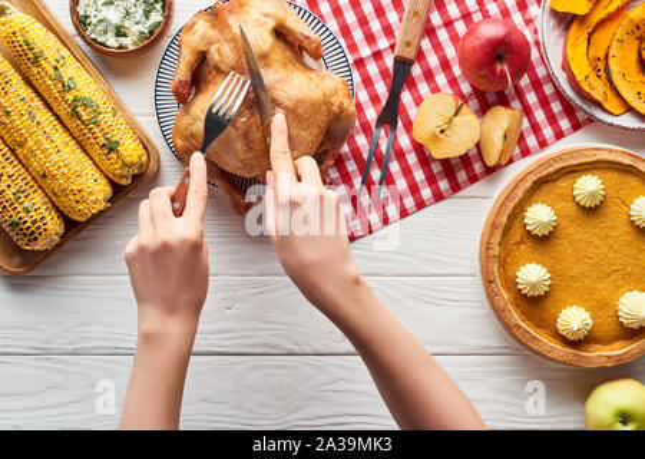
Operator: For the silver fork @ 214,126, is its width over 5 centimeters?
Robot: No
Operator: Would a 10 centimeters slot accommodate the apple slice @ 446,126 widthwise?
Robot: Yes
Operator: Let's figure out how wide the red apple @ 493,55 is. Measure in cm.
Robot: Approx. 7.8 centimeters
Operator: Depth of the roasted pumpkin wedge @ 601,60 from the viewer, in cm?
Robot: Approx. 100.0 centimeters
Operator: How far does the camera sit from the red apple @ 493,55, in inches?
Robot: Approx. 38.5 inches
